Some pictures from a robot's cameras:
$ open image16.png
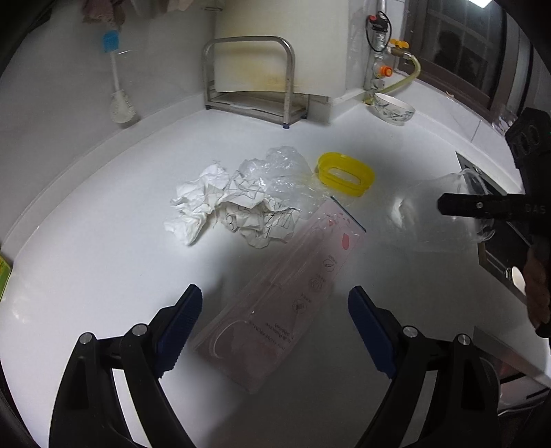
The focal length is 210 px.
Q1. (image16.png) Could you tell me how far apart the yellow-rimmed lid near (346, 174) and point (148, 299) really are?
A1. 26.8 cm

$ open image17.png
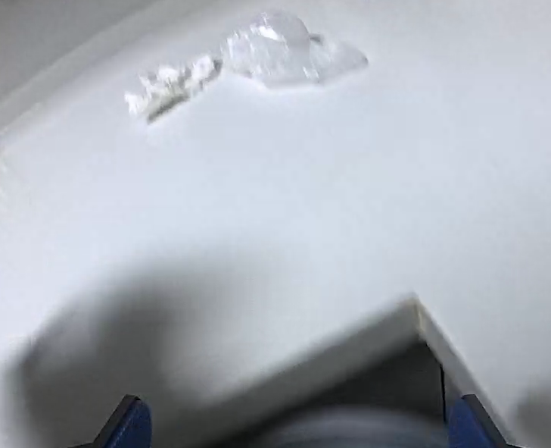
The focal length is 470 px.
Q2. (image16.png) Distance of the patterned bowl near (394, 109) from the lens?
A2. 38.0 cm

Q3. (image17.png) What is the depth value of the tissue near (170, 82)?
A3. 41.1 cm

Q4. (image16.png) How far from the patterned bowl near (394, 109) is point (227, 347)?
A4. 54.9 cm

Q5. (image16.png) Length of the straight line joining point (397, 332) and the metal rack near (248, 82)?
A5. 41.6 cm

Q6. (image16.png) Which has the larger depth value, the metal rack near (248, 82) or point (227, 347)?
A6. The metal rack near (248, 82)

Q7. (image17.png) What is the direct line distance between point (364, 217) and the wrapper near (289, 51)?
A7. 19.6 cm

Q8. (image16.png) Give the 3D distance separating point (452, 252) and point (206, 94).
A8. 52.8 cm

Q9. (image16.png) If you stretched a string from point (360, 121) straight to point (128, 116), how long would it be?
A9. 47.4 cm

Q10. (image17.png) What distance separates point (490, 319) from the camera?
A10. 18.1 cm

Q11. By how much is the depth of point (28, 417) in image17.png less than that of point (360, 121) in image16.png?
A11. 17.5 cm

